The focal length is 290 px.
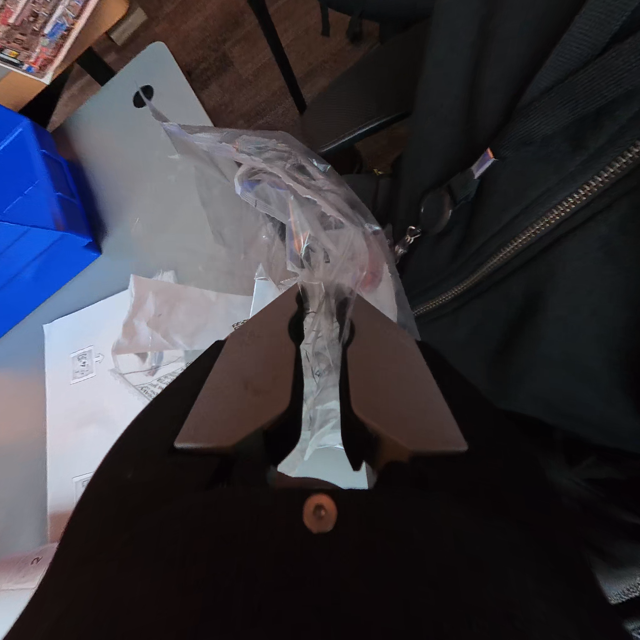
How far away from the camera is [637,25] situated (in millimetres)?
104

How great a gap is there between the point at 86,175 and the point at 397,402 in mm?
511

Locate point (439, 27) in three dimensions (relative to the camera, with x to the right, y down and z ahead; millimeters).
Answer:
(76, -186, 176)

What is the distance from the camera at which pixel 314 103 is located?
1.172 feet

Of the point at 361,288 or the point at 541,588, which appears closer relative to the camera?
the point at 541,588

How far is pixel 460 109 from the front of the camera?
0.182m

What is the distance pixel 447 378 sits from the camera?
0.268 ft

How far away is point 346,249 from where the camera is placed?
0.390 ft

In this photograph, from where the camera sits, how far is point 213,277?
1.001 feet

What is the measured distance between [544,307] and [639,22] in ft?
0.396

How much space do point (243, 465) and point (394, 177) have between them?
30.8 cm

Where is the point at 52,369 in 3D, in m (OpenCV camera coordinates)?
(-0.316, 0.056, 0.346)

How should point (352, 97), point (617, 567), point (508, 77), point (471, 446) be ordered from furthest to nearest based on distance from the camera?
point (352, 97) > point (617, 567) > point (508, 77) > point (471, 446)

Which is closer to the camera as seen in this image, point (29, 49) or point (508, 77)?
point (508, 77)

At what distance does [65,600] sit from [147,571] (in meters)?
0.013

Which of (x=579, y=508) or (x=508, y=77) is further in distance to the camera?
(x=579, y=508)

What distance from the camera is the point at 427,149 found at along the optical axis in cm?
21.1

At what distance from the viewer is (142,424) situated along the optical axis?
0.230 feet

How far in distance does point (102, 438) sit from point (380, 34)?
1150mm

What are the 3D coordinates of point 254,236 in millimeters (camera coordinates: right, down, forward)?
(-66, -87, 292)

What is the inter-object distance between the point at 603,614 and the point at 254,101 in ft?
5.112

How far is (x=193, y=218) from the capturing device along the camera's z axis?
32.6 centimetres

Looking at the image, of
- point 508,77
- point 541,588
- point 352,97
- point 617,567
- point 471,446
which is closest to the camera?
point 541,588
